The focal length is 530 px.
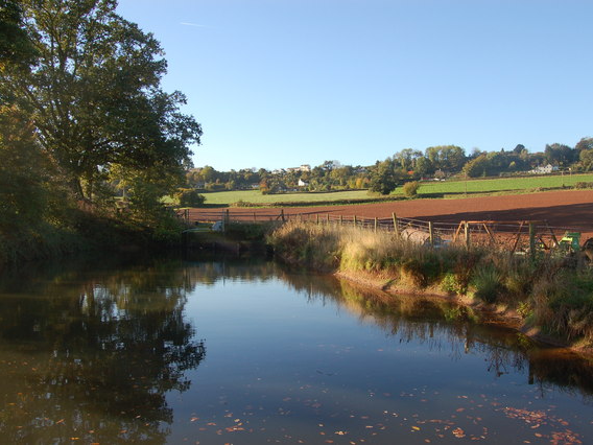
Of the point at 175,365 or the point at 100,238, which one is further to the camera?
the point at 100,238

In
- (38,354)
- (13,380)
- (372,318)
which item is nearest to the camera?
(13,380)

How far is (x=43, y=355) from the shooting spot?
33.9ft

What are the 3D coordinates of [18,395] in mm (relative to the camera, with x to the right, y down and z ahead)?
(-4276, 2656, 8143)

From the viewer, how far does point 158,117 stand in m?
35.3

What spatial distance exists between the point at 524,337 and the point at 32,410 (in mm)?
9819

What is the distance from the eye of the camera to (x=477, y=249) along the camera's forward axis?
52.5 feet

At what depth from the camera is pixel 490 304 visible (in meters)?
14.4

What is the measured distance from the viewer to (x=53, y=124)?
34.5 m

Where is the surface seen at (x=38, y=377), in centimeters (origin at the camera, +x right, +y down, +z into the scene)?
(-438, 263, 898)

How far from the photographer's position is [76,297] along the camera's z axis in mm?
17324

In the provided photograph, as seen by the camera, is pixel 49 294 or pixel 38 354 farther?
pixel 49 294

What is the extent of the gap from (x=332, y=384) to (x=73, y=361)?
4913 mm

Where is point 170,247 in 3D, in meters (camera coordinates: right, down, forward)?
(-9.42, 1.84, 39.62)

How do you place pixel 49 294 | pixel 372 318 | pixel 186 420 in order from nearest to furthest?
pixel 186 420, pixel 372 318, pixel 49 294

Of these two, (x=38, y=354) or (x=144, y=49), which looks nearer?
(x=38, y=354)

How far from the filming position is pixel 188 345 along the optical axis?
1149 cm

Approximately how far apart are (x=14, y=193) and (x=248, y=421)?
847 inches

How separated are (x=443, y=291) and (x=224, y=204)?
65.1 metres

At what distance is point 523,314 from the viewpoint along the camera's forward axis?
506 inches

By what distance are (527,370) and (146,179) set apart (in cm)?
3347

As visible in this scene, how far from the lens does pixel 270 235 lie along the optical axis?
35605 millimetres

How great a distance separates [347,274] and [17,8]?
56.8 ft
